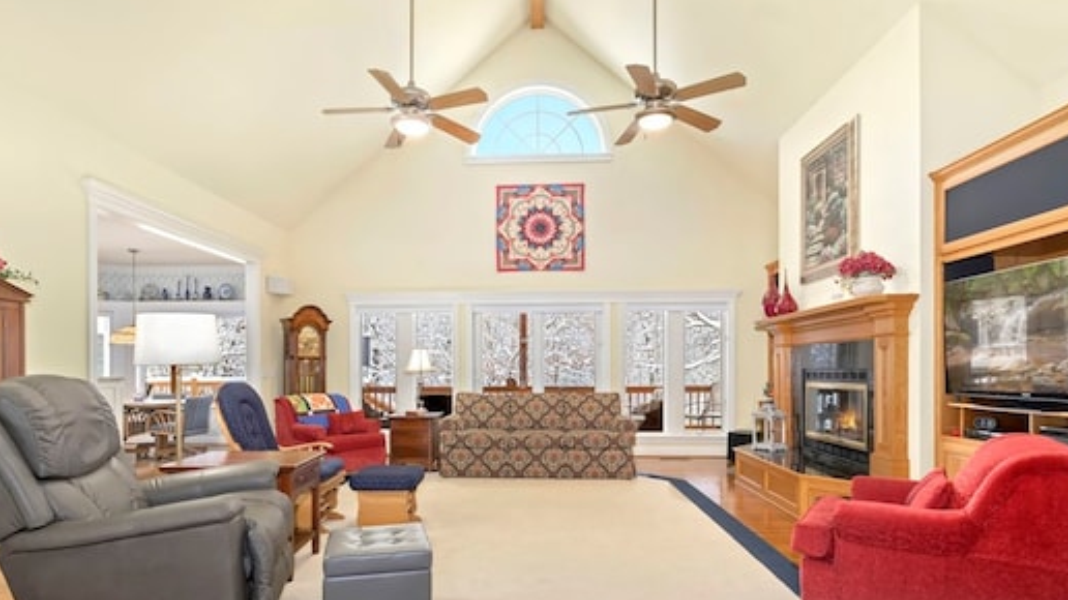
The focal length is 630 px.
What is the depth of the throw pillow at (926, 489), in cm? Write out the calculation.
Opposite edges: (907, 499), (952, 499)
Physical size ≈ 18.7 cm
Apparent size = 952 - 907 = 45 px
Depth = focal length · physical size / apparent size = 630 · 18.7 / 45 = 261.8 cm
